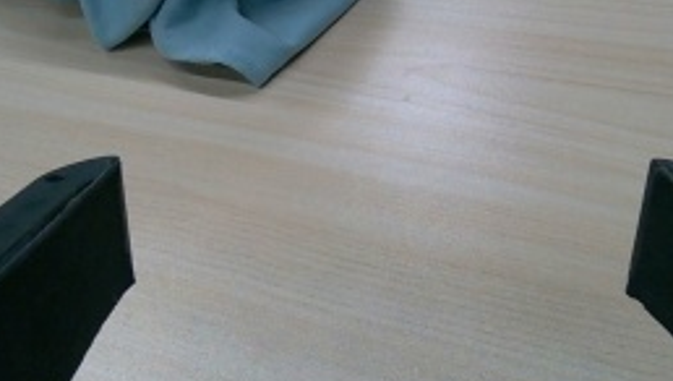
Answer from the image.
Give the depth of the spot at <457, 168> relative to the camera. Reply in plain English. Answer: The spot at <457, 168> sits 185 millimeters from the camera.
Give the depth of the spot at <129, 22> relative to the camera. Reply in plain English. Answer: The spot at <129, 22> sits 232 millimeters from the camera.
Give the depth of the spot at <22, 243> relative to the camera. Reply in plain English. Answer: The spot at <22, 243> sits 66 millimeters from the camera.
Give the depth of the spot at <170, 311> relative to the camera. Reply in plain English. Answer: The spot at <170, 311> sits 153 millimeters from the camera.
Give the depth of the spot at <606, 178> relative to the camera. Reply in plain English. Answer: The spot at <606, 178> sits 178 millimeters from the camera.
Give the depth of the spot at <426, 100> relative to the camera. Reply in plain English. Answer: The spot at <426, 100> sits 211 millimeters from the camera.
